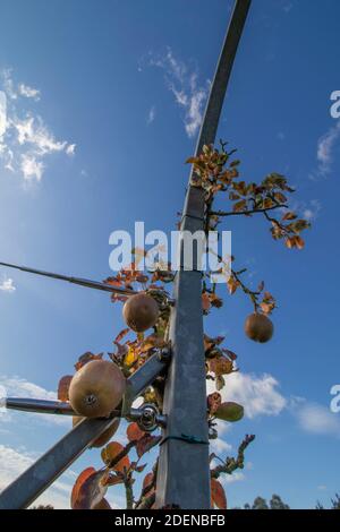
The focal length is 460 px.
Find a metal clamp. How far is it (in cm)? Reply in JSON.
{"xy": [147, 418], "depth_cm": 64.2}
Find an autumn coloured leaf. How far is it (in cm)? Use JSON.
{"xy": [90, 490], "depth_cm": 67.0}
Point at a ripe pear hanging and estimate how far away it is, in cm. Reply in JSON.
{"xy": [96, 388], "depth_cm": 60.6}
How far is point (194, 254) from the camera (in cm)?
88.4
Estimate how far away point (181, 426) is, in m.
0.636
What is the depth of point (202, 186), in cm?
97.4
